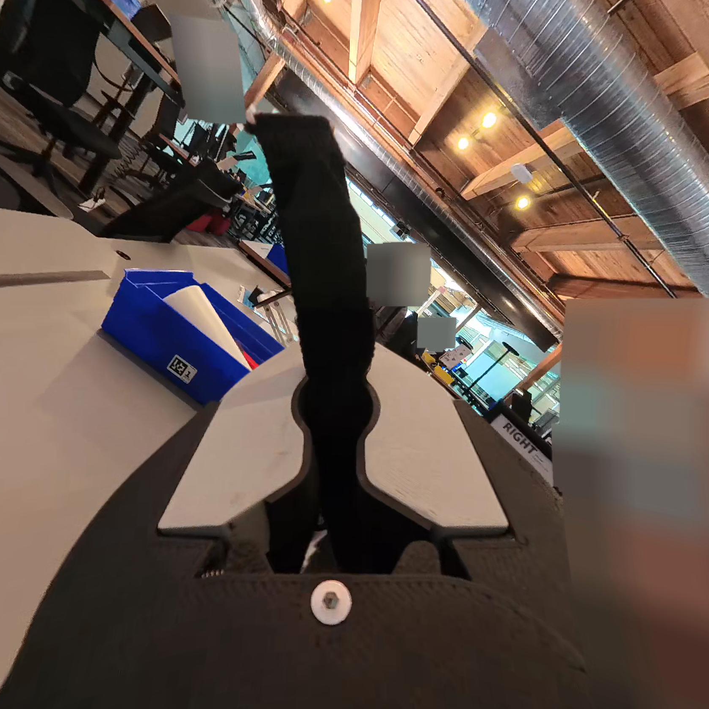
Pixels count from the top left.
What depth does the camera see the spot at column 153, row 49 at in mm? -> 1925 mm
How far does the camera sit from the spot at column 291, row 167 in mm? -> 82 mm
which of the spot at column 7, row 544 and the spot at column 593, row 143 does the camera see from farther away -> the spot at column 593, row 143
checking depth order, the spot at column 29, row 199 or the spot at column 352, row 362 nearer the camera? -> the spot at column 352, row 362
Quick one: depth of the spot at column 176, row 263 in mm? -> 1067 mm
